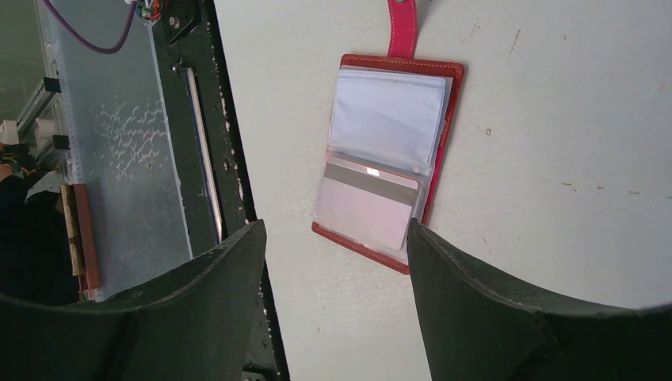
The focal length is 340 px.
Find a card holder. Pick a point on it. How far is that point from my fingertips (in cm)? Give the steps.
Where the fingertips would meet: at (335, 229), depth ≈ 14.9 cm
Card holder: at (383, 158), depth ≈ 26.8 cm
Forward = object depth - fingertip depth = 26.8 - 14.9 = 11.9 cm
Right of the fingertips ≈ 3.7 cm
Down from the fingertips ≈ -4.2 cm
Distance = √(forward² + right² + down²) = √(11.9² + 3.7² + (-4.2)²) = 13.2 cm
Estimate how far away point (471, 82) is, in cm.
23.4
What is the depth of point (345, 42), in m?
0.292
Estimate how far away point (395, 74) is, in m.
0.252
